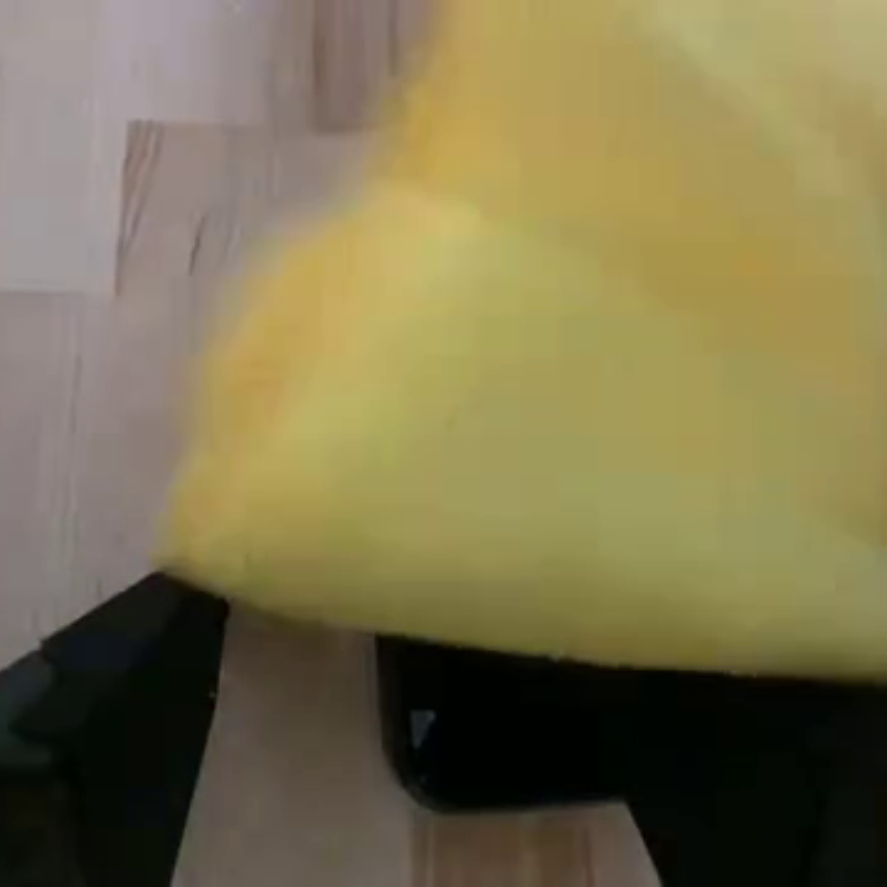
How far left or right, up or down, and forward or back must the fingertips move to reach the microfiber cloth seen at (x=644, y=420)?
right 2.4 cm, then up 2.9 cm, then back 1.5 cm
